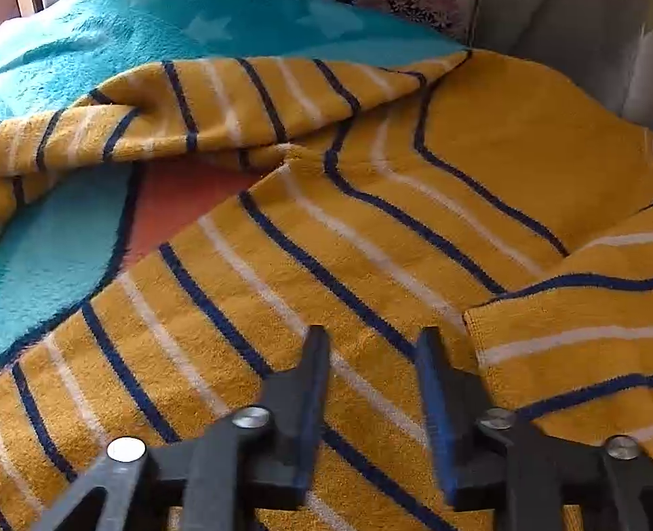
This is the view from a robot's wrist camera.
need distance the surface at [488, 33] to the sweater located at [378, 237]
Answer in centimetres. about 25.8 cm
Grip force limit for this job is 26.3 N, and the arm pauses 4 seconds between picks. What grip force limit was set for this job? The grip force limit is 26.3 N.
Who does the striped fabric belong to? I can't tell from the photo who owns it.
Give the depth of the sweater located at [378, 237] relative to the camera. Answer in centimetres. about 16.7 cm
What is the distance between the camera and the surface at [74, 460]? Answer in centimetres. about 11.3 cm
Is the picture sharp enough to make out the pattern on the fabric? Yes, the pattern is clear
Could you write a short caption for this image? A dark two-fingered gripper hovers over a mustard fabric with navy and pale stripes.
